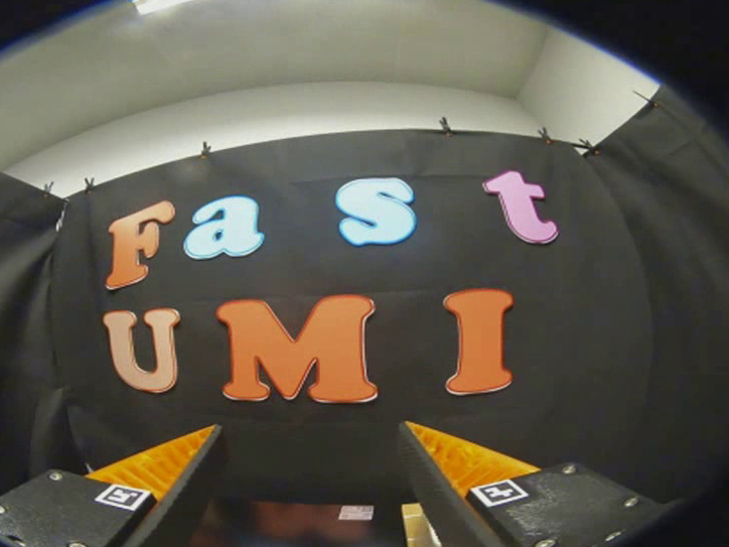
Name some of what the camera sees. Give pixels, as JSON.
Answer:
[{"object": "pale ceiling", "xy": [284, 50]}, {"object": "toaster oven", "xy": [299, 544]}]

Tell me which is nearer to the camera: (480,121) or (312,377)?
(312,377)

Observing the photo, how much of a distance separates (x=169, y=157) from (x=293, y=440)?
1761 millimetres

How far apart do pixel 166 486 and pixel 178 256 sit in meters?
0.89

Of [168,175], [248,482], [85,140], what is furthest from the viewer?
[85,140]

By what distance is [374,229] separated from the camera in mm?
820

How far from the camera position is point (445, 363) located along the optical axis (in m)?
0.72

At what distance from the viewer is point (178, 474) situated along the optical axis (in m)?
0.07

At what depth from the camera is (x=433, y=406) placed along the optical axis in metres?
0.69

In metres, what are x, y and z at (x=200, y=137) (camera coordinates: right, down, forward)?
(-0.885, -0.938, 1.585)

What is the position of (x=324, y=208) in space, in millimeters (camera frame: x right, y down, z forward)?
(-98, -197, 841)

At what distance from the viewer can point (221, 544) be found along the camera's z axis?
0.33 metres

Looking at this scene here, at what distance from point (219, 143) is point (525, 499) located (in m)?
1.95

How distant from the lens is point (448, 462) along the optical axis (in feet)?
0.32

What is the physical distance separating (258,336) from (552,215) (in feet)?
2.95

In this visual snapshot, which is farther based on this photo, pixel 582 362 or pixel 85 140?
pixel 85 140

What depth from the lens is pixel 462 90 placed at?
6.202ft

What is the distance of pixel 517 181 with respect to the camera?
0.88 metres
